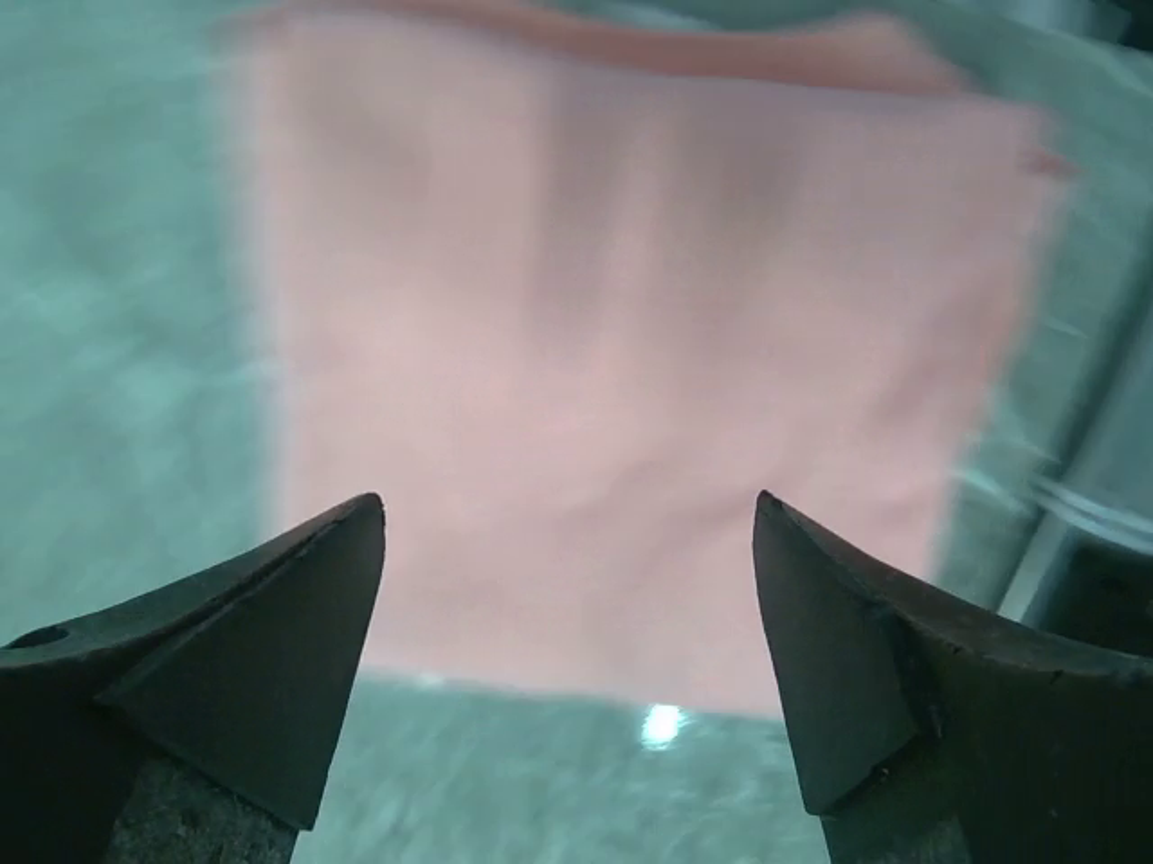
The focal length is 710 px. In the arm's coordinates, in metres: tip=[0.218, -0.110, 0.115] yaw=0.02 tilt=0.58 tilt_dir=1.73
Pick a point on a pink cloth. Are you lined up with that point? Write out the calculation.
Pink cloth: at (590, 297)
Spot straight below the gripper: (604, 394)
Offset right in the image ≈ -0.005 m
Offset up in the image ≈ 0.033 m
Image right, in the arm's axes = (cos(yaw), sin(yaw)) = (cos(0.02), sin(0.02)) = (1.000, 0.020)
Image up, in the arm's axes = (-sin(yaw), cos(yaw)) = (-0.020, 1.000)
Move = offset right · image right + offset up · image up = -0.005 · (1.000, 0.020) + 0.033 · (-0.020, 1.000) = (-0.006, 0.033) m
Target = tip + move = (0.218, -0.110) + (-0.006, 0.033) = (0.212, -0.077) m
Distance to move = √((-0.006)² + 0.033²) = 0.034 m
Lined up (within 0.02 m)? 0.034 ≥ 0.02, so no
